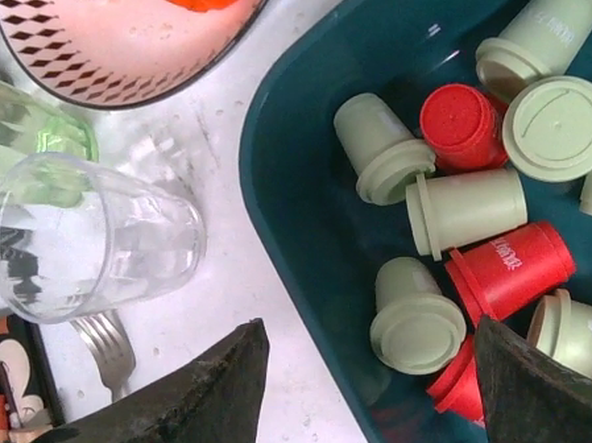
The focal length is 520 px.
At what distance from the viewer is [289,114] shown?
0.691ft

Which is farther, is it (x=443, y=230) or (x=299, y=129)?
(x=299, y=129)

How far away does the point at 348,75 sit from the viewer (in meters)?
0.216

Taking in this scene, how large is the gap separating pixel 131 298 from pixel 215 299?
4.8 centimetres

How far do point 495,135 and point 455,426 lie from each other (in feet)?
0.405

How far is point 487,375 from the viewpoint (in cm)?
12.2

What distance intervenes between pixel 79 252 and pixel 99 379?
0.270 ft

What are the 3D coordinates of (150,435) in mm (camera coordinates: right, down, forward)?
(-20, 30, 72)

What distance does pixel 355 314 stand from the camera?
205 millimetres

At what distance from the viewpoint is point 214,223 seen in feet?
0.925

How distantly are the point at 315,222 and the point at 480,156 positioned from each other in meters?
0.073

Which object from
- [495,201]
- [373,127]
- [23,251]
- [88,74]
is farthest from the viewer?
[88,74]

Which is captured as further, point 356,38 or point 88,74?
point 88,74

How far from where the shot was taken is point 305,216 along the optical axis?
8.61 inches

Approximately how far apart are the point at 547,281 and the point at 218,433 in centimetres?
14.1

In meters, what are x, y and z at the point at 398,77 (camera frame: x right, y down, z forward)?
(0.046, -0.064, 0.229)

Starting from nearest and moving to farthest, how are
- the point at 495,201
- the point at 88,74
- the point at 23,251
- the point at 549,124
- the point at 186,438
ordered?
the point at 186,438, the point at 549,124, the point at 495,201, the point at 23,251, the point at 88,74

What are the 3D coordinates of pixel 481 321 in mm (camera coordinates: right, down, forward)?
(49, 26, 132)

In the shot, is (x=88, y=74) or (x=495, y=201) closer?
(x=495, y=201)

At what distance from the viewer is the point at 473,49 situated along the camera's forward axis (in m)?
0.221

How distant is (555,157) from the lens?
171mm

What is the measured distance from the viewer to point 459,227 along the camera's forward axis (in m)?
0.197

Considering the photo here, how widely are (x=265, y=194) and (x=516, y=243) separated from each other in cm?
9.7
